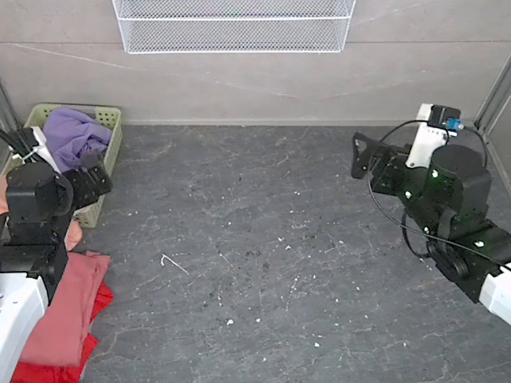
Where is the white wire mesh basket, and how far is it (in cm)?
(162, 13), 95.3 cm
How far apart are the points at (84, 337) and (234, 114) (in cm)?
63.5
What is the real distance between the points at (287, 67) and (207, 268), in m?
0.494
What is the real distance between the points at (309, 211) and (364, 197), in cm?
13.0
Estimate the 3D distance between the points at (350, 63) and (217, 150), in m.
0.367
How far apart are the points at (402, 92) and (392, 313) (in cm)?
54.1
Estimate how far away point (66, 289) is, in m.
0.885
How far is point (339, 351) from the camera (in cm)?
87.9
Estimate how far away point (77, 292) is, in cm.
87.8
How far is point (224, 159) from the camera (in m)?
1.161
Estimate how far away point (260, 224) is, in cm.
105.1
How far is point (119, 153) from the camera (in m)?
1.168
